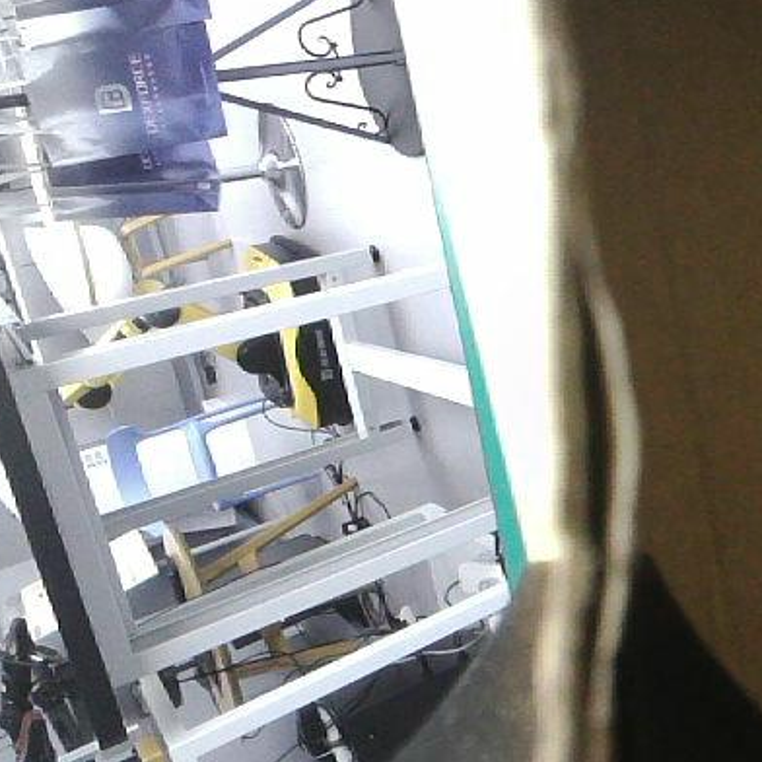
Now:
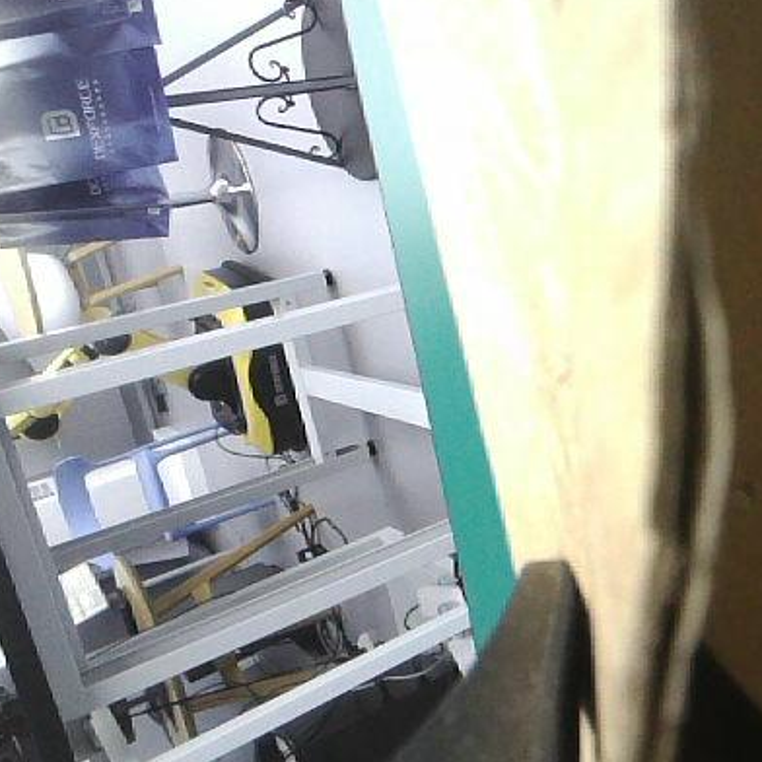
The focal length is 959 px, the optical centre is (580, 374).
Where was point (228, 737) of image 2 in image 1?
[272, 706]
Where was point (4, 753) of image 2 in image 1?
[57, 715]
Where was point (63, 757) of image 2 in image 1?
[112, 720]
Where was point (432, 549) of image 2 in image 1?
[474, 526]
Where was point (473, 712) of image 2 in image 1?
on the gripper
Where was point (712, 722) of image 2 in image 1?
on the gripper
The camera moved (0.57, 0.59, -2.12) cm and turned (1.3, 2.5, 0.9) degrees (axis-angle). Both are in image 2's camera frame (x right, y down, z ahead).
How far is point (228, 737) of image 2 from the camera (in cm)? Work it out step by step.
Same point in image 1: (272, 706)
Lens distortion: small
Corrected for the turn = (272, 706) rotated by (-1.3, -2.5, -0.9) degrees = (228, 741)
Disparity in y = 741 - 737 = 4 px, too small to triangulate
Depth ≈ 303.2 cm
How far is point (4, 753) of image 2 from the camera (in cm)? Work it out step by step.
Same point in image 1: (57, 715)
Lens distortion: small
Corrected for the turn = (57, 715) rotated by (-1.3, -2.5, -0.9) degrees = (2, 758)
Disparity in y = 758 - 753 = 5 px, too small to triangulate
Depth ≈ 295.6 cm
